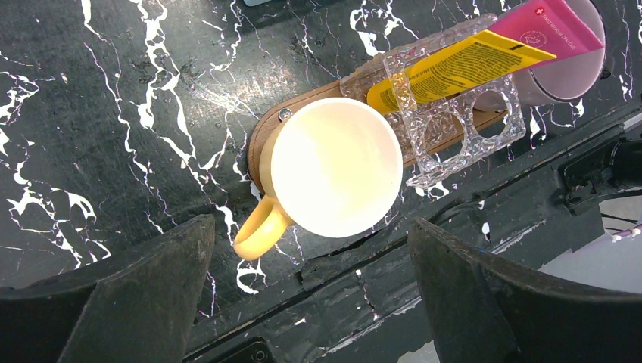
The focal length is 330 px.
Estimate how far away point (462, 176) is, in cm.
37.2
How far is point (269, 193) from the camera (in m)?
0.189
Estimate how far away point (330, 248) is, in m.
0.328
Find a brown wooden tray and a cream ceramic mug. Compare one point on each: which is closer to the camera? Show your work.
Brown wooden tray: at (484, 119), depth ≈ 25.9 cm
Cream ceramic mug: at (331, 162), depth ≈ 19.4 cm
Comparison: 19.4 < 25.9
Closer to the camera: cream ceramic mug
